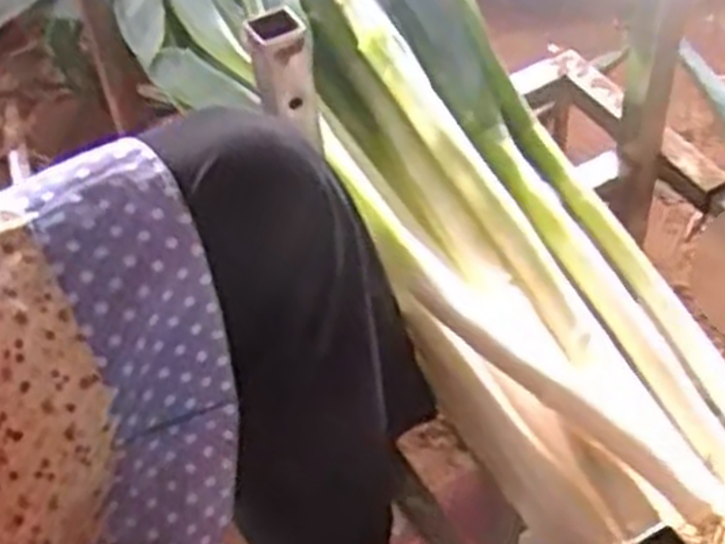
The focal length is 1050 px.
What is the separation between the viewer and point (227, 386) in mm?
496

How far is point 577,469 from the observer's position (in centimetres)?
55.3

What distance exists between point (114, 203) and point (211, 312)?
64 millimetres

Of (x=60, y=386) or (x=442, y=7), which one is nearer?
(x=60, y=386)

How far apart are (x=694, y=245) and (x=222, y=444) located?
63.0 centimetres

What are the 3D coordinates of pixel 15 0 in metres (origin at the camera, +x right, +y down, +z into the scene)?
(-0.309, -0.243, 0.955)

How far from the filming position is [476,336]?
0.588 metres

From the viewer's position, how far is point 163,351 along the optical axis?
471mm

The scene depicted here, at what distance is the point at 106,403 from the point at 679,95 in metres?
0.816

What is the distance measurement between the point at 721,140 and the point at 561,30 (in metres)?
0.272

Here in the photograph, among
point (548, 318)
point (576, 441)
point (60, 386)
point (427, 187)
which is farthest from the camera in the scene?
point (427, 187)

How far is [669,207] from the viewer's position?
3.282ft

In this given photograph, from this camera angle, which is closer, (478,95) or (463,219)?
(463,219)

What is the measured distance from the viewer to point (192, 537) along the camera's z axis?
0.497m

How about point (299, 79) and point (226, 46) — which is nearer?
point (299, 79)

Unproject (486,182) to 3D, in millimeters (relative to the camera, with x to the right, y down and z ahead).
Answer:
(79, -57, 663)

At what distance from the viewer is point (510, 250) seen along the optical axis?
64.0cm

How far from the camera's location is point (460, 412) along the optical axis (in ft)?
2.050

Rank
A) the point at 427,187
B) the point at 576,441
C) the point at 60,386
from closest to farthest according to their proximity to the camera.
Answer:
the point at 60,386 → the point at 576,441 → the point at 427,187

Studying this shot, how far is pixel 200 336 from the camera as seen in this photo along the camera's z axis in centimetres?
47.9

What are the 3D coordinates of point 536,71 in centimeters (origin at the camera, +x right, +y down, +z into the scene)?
(15.1, -17.4, 89.3)

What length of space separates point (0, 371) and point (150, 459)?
0.270 feet

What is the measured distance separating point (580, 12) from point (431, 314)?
728 mm
